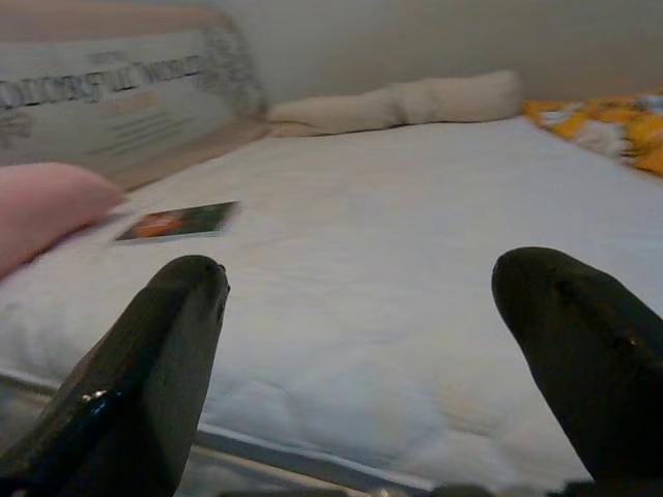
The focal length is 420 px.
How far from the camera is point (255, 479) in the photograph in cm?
37.7

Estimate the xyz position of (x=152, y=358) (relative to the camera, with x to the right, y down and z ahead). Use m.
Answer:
(-0.027, 0.017, 0.063)

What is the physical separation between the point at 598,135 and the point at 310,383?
79.0 cm

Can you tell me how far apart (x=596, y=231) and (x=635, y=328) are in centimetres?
54.2

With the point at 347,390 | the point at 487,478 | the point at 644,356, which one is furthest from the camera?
the point at 347,390

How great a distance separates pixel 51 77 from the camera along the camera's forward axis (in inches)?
38.88

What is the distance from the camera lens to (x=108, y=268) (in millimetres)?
652

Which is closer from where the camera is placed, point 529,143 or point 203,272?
point 203,272

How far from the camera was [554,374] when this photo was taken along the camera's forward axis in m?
0.082

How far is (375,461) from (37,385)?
416mm

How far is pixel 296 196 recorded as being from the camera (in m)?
0.840

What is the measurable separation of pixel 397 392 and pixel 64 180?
74.8cm

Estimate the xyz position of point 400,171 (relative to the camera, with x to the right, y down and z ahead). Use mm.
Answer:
(145, -158, 888)

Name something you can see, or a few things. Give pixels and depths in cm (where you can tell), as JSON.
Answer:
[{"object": "pillow", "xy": [47, 212]}, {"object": "booklet", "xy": [177, 222], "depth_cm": 78.9}]

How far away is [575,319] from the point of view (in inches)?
2.88

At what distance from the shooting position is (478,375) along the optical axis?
1.159 feet

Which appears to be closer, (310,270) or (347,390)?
(347,390)

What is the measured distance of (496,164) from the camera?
844 mm
